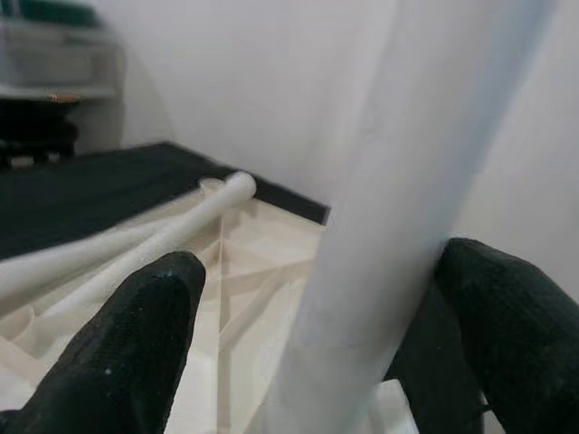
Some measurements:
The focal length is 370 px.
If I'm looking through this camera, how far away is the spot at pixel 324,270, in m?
Approx. 0.098 m.

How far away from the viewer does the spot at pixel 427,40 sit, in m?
Approx. 0.070 m.

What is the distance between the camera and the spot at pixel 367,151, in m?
Approx. 0.085 m.

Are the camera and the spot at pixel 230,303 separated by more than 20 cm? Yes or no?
Yes.

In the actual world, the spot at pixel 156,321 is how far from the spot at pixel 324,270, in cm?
Approx. 4.4 cm.

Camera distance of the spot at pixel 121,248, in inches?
Approx. 17.9 in.

